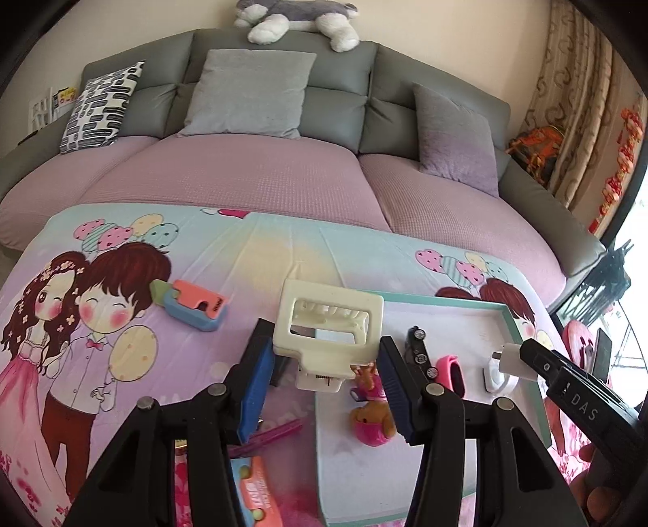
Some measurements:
Tell me which of the spot at pixel (348, 491) and the spot at pixel (314, 268) is more distant from the lens.
A: the spot at pixel (314, 268)
B: the spot at pixel (348, 491)
Answer: A
How far does the camera sit from the spot at pixel (484, 344)?
A: 40.8 centimeters
B: 28.4 centimeters
Answer: B
How far does the spot at pixel (485, 378) lie from the point of view of this shot?
A: 106.1 centimeters
B: 24.3 centimeters
C: 50.8 centimeters
D: 221.5 centimeters
Answer: B
Is the spot at pixel (455, 163) less than 40 centimeters away from where the picture was taken?
A: Yes
B: No
Answer: B
Estimate the distance between the camera and the spot at pixel (410, 479).
A: 6.1 centimeters
B: 16.3 centimeters
C: 26.5 centimeters
D: 10.0 centimeters
Answer: B
In this picture, how far from the camera is the spot at pixel (470, 157)?
A: 73.1 centimeters
B: 36.8 centimeters
Answer: A
dist the spot at pixel (485, 378) to the spot at pixel (455, 163)?
A: 40.8 centimeters
B: 77.1 centimeters
Answer: B
